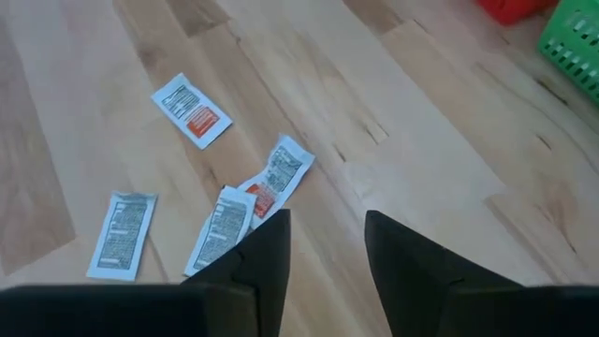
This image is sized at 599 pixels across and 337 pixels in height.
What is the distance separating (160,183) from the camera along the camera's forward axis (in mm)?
212

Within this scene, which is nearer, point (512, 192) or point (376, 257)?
point (376, 257)

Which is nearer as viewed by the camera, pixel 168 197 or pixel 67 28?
pixel 168 197

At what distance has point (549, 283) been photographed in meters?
0.18

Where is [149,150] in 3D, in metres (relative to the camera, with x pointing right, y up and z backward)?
(-0.111, 0.014, -0.221)

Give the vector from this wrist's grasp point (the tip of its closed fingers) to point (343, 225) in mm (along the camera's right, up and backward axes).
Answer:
(16, -17, -88)

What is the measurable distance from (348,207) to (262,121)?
8.9 cm

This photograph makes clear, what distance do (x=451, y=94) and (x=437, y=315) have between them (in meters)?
0.21

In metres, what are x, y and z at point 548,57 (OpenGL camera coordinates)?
(0.189, 0.085, -0.231)

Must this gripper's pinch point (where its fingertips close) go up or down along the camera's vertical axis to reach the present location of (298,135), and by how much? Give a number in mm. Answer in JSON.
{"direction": "up", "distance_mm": 43}

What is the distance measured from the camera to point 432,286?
0.06 m

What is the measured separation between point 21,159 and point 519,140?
1.180ft

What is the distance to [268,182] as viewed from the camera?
0.680 feet

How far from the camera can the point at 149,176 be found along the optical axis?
214 mm

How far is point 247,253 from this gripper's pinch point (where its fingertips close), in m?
0.04

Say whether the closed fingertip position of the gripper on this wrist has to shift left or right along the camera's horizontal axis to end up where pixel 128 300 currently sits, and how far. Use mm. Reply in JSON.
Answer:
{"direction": "left", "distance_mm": 31}

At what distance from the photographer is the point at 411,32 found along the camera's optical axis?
0.821ft

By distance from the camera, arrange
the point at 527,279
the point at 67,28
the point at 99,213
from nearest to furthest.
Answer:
the point at 527,279 < the point at 99,213 < the point at 67,28

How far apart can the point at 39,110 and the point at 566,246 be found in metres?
0.38

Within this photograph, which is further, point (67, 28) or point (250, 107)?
point (67, 28)

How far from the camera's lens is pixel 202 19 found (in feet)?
0.87

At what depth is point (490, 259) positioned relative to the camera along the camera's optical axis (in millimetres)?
186

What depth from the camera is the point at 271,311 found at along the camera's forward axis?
0.238ft

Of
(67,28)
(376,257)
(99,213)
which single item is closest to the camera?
(376,257)

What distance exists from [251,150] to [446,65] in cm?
16.5

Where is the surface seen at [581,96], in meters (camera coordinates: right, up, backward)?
(0.206, 0.053, -0.223)

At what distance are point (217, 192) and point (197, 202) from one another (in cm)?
1.5
